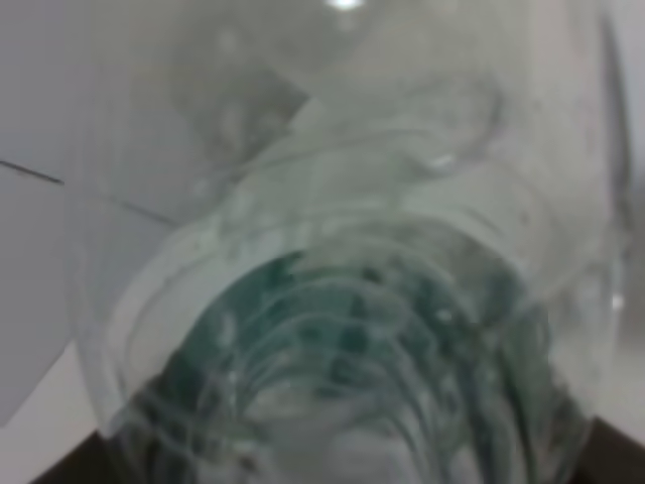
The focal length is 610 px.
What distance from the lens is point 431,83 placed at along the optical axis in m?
0.31

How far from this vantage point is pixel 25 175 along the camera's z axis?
42.4 cm

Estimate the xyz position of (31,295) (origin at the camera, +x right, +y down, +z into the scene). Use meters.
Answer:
(-0.222, 0.044, 0.475)

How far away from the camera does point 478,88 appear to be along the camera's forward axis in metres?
0.30

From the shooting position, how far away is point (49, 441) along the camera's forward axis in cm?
46.8

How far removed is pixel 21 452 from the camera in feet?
1.62

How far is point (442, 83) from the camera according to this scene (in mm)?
310

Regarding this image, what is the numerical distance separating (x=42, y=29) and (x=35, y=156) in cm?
9.1

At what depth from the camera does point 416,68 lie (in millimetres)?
314

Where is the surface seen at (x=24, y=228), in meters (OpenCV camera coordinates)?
(-0.213, -0.007, 0.444)

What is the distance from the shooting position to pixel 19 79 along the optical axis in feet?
1.25
